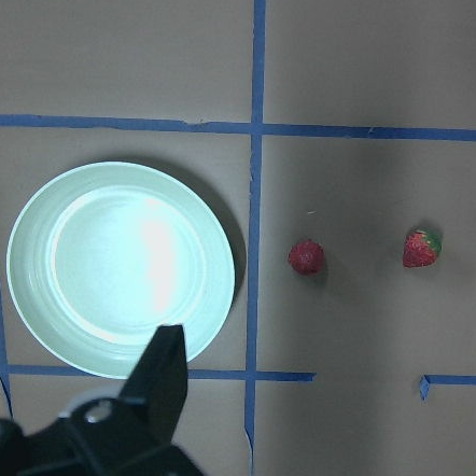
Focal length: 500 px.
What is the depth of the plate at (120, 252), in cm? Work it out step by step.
Real span ≈ 19.3 cm
Edges: (12, 296), (226, 238)
Span in pixels = √((226 - 12)² + (296 - 238)²) = 222 px
Distance = focal length · real span / span in pixels = 500 · 19.3 / 222 = 43.5 cm
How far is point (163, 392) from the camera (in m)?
0.12
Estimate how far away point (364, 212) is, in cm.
45.4
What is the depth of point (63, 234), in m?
0.45
